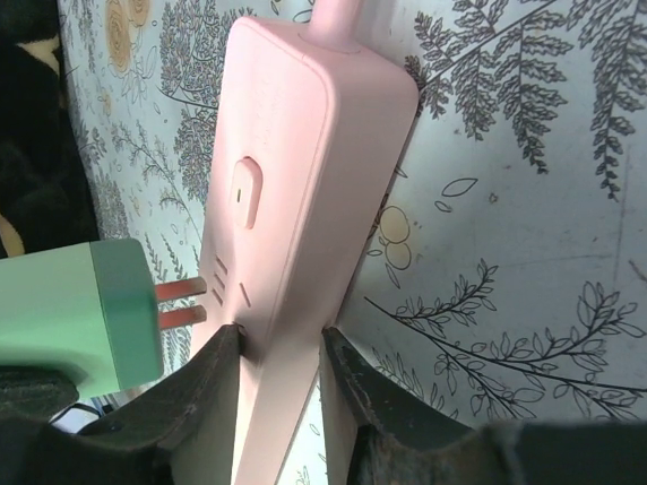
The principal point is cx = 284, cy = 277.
how far away is the pink power strip from the gripper's fingertips in x, y and z? use metres and camera axes x right, y up, z backward, measuring from the fingertips.
(0.007, 0.053, 0.055)
the fingertips are the origin. camera axes are x right, y up, z backward. where is the teal plug, in metres?
(-0.053, 0.010, 0.034)
